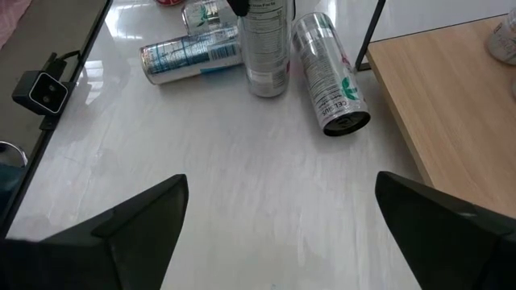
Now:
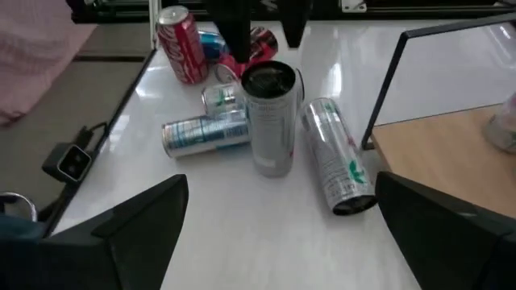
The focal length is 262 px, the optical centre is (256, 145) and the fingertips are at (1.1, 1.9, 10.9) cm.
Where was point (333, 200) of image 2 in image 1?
[324, 120]
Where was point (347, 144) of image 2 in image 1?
[341, 61]
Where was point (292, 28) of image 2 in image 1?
out of view
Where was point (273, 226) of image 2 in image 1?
[265, 150]
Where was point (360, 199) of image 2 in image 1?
[352, 117]
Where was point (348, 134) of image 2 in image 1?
[342, 51]
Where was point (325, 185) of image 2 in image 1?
[316, 105]
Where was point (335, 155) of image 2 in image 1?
[327, 73]
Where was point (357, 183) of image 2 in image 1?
[349, 99]
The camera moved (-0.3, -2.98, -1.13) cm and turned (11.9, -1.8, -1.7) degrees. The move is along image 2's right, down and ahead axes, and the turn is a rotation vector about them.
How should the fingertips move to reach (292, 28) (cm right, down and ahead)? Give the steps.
Match in image 1: out of view, so can't triangulate
Depth ≈ 25.7 cm
Right of the camera = (x − centre x) × depth ÷ focal length = (292 − 256) × 25.7 ÷ 262 = 3.5 cm
Down from the camera = (y − centre y) × depth ÷ focal length = (28 − 145) × 25.7 ÷ 262 = -11.5 cm
From the fingertips = (right, down, depth) − fingertips = (3.5, -11.5, 25.7) − (1.1, 1.9, 10.9) = (2.4, -13.4, 14.8) cm
Between the fingers? no
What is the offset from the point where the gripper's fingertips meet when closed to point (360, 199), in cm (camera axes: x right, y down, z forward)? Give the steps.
Match in image 1: (352, 117)
Lens distortion: small
Corrected for the turn = (352, 117) rotated by (-11.9, 1.8, 1.7) degrees = (362, 175)
Parallax in y = 175 − 199 = -24 px
Pixels from centre = 175 − 145 = 30 px
Depth = (focal length × move down − pixels from centre × move ahead) ÷ parallax = (262 × (-2.98) − 30 × (-1.13)) ÷ (-24) = (-780.76 − (-33.9)) ÷ (-24) = -746.86 ÷ (-24) = 31.1 cm
Right of the camera ≈ 12.5 cm
Down from the camera ≈ 6.5 cm
From the fingertips = (right, down, depth) − fingertips = (12.5, 6.5, 31.1) − (1.1, 1.9, 10.9) = (11.4, 4.6, 20.2) cm
Between the fingers? no
